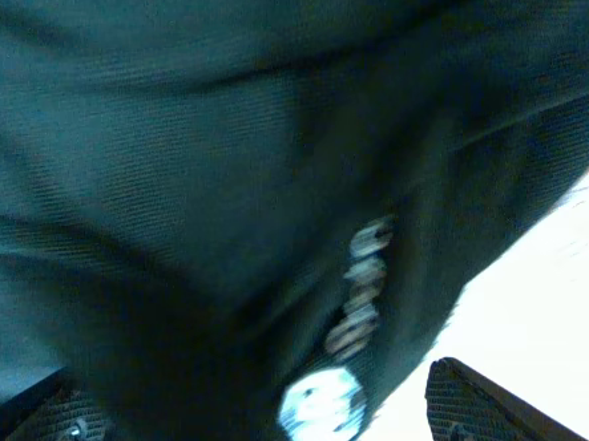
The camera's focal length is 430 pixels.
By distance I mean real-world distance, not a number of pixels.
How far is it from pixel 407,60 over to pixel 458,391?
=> 0.071 m
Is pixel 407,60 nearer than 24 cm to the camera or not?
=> yep
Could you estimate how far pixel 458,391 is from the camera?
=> 0.083 m
